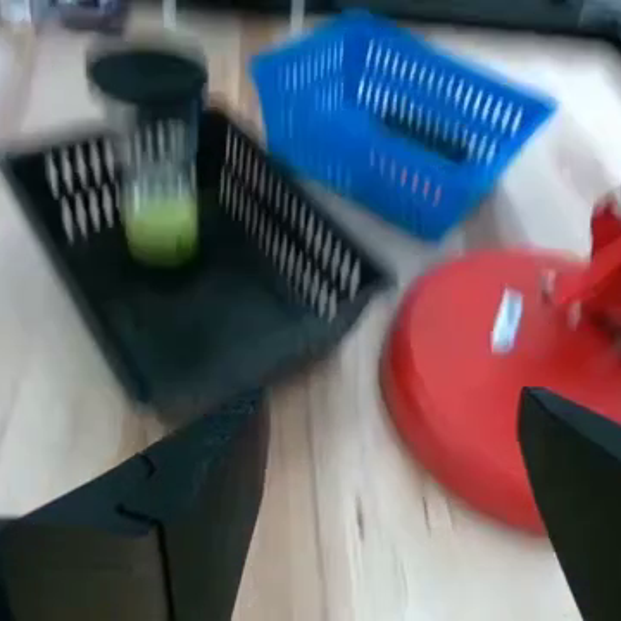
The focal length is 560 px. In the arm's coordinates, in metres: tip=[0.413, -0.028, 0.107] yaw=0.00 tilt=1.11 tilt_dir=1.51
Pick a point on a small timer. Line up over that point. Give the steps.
Small timer: pixel (157, 156)
Spot straight below the gripper: (330, 597)
Offset right in the image ≈ -0.084 m
Offset up in the image ≈ 0.149 m
Image right, in the arm's axes = (cos(yaw), sin(yaw)) = (cos(0.00), sin(0.00)) = (1.000, 0.000)
Image up, in the arm's axes = (-sin(yaw), cos(yaw)) = (0.000, 1.000)
Move = offset right × image right + offset up × image up = -0.084 × (1.000, 0.000) + 0.149 × (0.000, 1.000) = (-0.084, 0.149) m
Target = tip + move = (0.413, -0.028) + (-0.084, 0.149) = (0.329, 0.121) m
Distance to move = √((-0.084)² + 0.149²) = 0.171 m
Lined up already (within 0.02 m)? 0.171 ≥ 0.02, so no
